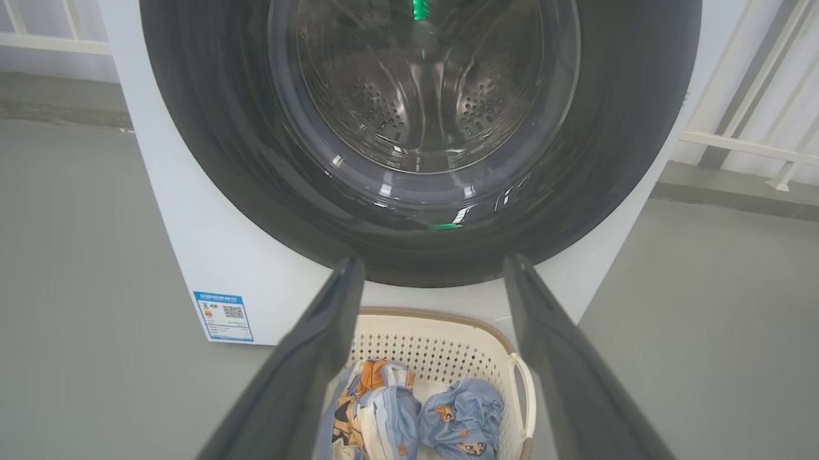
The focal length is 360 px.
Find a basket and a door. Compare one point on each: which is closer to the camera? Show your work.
Basket: at (445, 339), depth ≈ 51.9 cm
Door: at (617, 132), depth ≈ 34.0 cm
Compare the depths: 34.0 < 51.9
Closer: door
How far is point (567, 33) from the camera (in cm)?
32.9
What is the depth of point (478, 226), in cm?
40.1
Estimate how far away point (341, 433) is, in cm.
42.0
